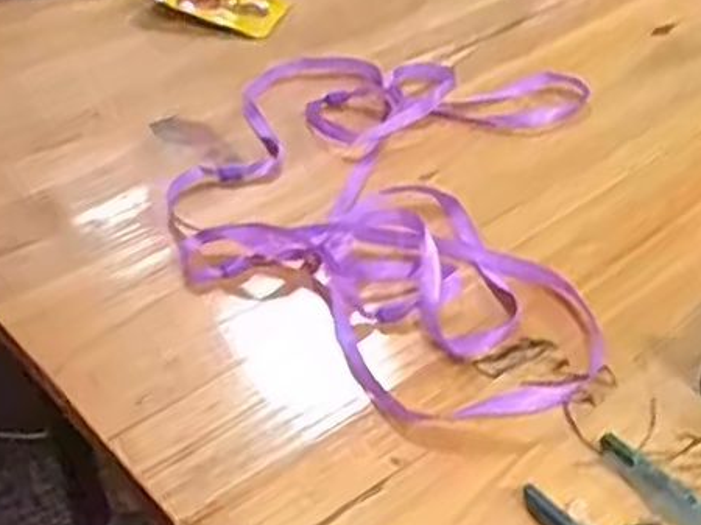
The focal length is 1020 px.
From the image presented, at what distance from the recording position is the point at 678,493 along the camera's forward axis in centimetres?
42.3

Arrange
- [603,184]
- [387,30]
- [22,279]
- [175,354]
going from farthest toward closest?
[387,30]
[603,184]
[22,279]
[175,354]

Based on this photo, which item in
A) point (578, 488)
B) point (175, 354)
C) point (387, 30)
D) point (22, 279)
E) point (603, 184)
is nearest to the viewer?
point (578, 488)

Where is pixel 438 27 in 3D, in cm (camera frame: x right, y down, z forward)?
(6.5, -17.4, 76.2)

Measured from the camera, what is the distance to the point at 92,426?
463 mm

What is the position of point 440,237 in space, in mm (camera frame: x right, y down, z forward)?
(48, -13, 545)

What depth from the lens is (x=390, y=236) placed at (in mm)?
551

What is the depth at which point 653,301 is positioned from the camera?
0.52 m

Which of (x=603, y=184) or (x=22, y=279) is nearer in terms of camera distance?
(x=22, y=279)

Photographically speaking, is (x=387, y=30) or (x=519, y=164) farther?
(x=387, y=30)

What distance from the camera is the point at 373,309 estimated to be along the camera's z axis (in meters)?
0.52

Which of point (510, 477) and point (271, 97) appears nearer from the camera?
point (510, 477)

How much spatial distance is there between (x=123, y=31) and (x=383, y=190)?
0.31m

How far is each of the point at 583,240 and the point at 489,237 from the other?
51mm

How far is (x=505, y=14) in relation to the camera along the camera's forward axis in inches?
30.57

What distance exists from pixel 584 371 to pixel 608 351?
0.02 m

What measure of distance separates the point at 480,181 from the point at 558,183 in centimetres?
4.6

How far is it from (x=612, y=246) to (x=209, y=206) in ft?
0.75

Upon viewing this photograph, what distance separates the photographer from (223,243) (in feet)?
1.79

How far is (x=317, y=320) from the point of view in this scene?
492 mm

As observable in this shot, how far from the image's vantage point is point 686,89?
687mm

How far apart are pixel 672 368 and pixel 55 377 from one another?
292mm

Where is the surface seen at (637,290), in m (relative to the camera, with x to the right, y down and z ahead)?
(0.149, 0.015, 0.530)
